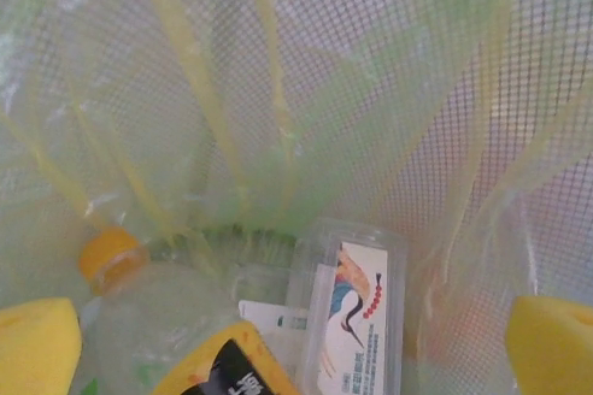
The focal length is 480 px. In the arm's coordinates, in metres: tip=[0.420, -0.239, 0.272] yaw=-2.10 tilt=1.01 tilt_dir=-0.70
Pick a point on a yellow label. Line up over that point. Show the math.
Yellow label: pixel (212, 383)
Where the gripper would land: (221, 374)
Offset right in the picture: about -0.004 m
Offset up in the picture: about -0.003 m
Picture right, in the arm's axes = (cos(yaw), sin(yaw)) = (cos(-2.10), sin(-2.10)) = (-0.505, -0.863)
Picture up, in the arm's axes = (-sin(yaw), cos(yaw)) = (0.863, -0.505)
Move = offset right * picture right + offset up * picture up = -0.004 * (-0.505, -0.863) + (-0.003) * (0.863, -0.505) = (-0.001, 0.005) m
New position = tip + move = (0.420, -0.239) + (-0.001, 0.005) = (0.419, -0.234) m
Length of the move = sqrt((-0.001)^2 + 0.005^2) = 0.005 m
Lined up already (within 0.02 m)? 0.005 < 0.02, so yes
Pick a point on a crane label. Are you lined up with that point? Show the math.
Crane label: pixel (352, 326)
Where the gripper would land: (221, 374)
Offset right in the picture: about 0.061 m
Offset up in the picture: about 0.022 m
Picture right, in the arm's axes = (cos(yaw), sin(yaw)) = (cos(-2.10), sin(-2.10)) = (-0.505, -0.863)
Picture up, in the arm's axes = (-sin(yaw), cos(yaw)) = (0.863, -0.505)
Move = offset right * picture right + offset up * picture up = 0.061 * (-0.505, -0.863) + 0.022 * (0.863, -0.505) = (-0.012, -0.064) m
New position = tip + move = (0.420, -0.239) + (-0.012, -0.064) = (0.408, -0.303) m
Length of the move = sqrt((-0.012)^2 + (-0.064)^2) = 0.065 m
Lined up (within 0.02 m)? 0.065 >= 0.02, so no
